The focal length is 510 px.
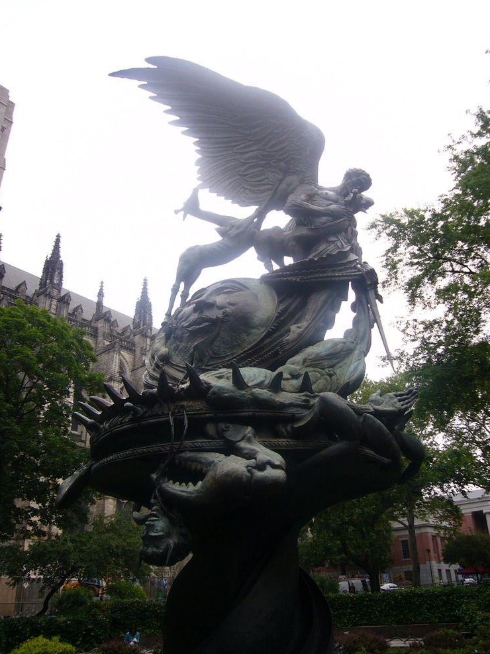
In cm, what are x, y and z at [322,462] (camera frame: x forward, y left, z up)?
(370, -56, -98)

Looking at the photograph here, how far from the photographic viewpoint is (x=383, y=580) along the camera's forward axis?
47907 mm

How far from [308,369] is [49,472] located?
1611 centimetres

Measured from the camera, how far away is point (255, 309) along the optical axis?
527cm

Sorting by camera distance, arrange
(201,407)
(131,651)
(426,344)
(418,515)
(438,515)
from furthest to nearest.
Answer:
(438,515)
(418,515)
(426,344)
(131,651)
(201,407)

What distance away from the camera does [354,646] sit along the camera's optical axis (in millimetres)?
12303

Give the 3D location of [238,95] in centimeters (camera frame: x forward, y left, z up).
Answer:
(643, 9, 289)

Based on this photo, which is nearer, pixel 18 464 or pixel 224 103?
pixel 224 103

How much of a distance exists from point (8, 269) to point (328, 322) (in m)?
57.0

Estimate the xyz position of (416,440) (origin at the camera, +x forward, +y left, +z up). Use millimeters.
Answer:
(4468, -1495, -989)

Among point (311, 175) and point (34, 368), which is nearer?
point (311, 175)

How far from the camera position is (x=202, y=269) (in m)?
6.18

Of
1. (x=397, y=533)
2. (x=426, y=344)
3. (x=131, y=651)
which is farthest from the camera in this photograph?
(x=397, y=533)

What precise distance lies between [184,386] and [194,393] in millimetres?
107

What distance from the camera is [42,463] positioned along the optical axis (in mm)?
18104

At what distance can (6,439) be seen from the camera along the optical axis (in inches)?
697

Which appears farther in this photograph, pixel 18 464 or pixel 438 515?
pixel 438 515

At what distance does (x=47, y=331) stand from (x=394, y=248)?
14.3m

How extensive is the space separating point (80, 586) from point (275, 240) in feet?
101

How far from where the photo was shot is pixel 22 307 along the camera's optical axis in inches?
868

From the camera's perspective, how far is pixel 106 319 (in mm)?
54879

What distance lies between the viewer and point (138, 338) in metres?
54.2

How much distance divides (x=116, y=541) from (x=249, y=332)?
72.8 feet
